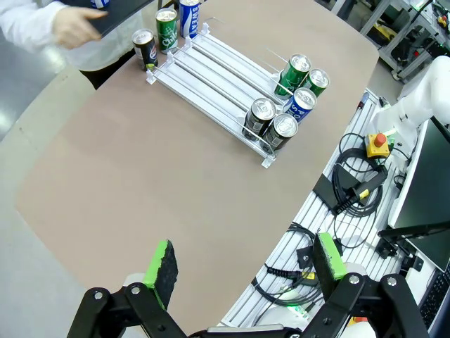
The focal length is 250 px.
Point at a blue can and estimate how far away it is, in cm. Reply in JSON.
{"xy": [302, 102], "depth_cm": 49.1}
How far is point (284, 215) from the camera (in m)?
0.576
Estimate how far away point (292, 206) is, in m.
0.584
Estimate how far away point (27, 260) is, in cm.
120.4
